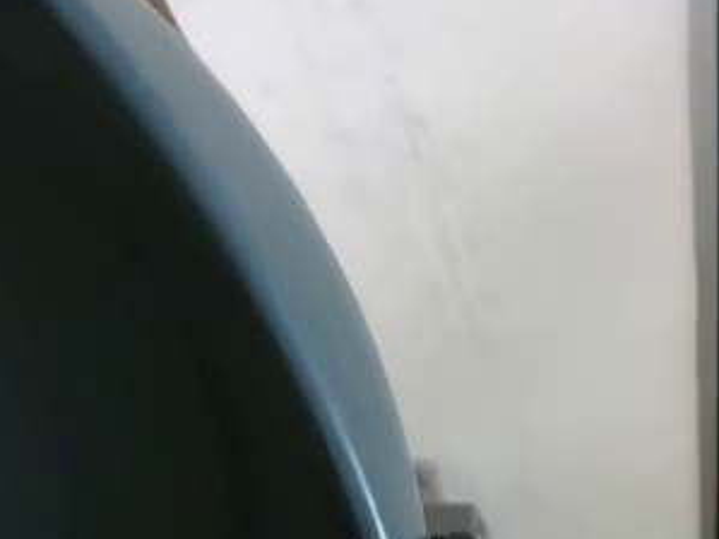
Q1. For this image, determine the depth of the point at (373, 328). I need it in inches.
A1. About 31.9 in

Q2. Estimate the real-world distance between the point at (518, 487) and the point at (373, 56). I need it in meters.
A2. About 0.639 m

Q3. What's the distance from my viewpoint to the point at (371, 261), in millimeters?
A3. About 741 mm

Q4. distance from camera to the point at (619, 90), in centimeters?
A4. About 58.0 cm

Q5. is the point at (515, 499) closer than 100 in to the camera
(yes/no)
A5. Yes

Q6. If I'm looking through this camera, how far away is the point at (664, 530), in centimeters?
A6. About 104.5 cm

